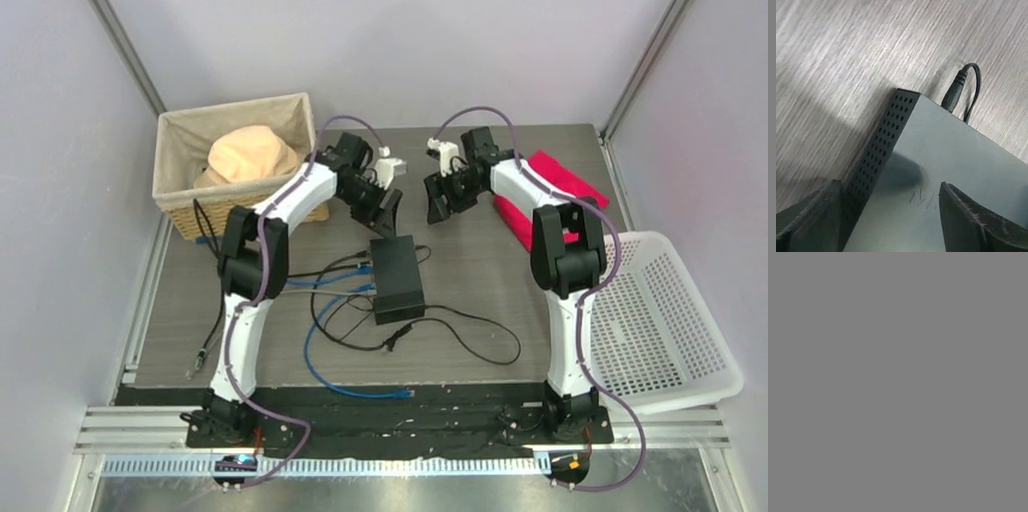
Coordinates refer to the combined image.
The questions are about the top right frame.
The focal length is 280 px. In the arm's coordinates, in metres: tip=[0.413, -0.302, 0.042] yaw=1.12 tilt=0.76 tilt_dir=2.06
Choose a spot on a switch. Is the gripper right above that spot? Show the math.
Switch: at (974, 168)
Going straight down, the gripper lands at: (889, 186)
Gap right in the picture ≈ 0.059 m
Gap up in the picture ≈ 0.001 m
Picture right, in the arm's axes = (cos(yaw), sin(yaw)) = (cos(1.12), sin(1.12)) = (0.436, 0.900)
Picture up, in the arm's axes = (-sin(yaw), cos(yaw)) = (-0.900, 0.436)
Move = gap right × picture right + gap up × picture up = 0.059 × (0.436, 0.900) + 0.001 × (-0.900, 0.436) = (0.025, 0.054) m
Target = tip + move = (0.413, -0.302) + (0.025, 0.054) = (0.438, -0.248) m
Length of the move = √(0.025² + 0.054²) = 0.060 m
Lined up (within 0.02 m)? 0.060 ≥ 0.02, so no
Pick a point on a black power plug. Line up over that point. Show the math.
Black power plug: at (955, 93)
Going straight down, the gripper lands at: (889, 186)
Gap right in the picture ≈ 0.045 m
Gap up in the picture ≈ 0.046 m
Picture right, in the arm's axes = (cos(yaw), sin(yaw)) = (cos(1.12), sin(1.12)) = (0.436, 0.900)
Picture up, in the arm's axes = (-sin(yaw), cos(yaw)) = (-0.900, 0.436)
Move = gap right × picture right + gap up × picture up = 0.045 × (0.436, 0.900) + 0.046 × (-0.900, 0.436) = (-0.022, 0.061) m
Target = tip + move = (0.413, -0.302) + (-0.022, 0.061) = (0.391, -0.241) m
Length of the move = √((-0.022)² + 0.061²) = 0.065 m
Lined up already (within 0.02 m)? 0.065 ≥ 0.02, so no
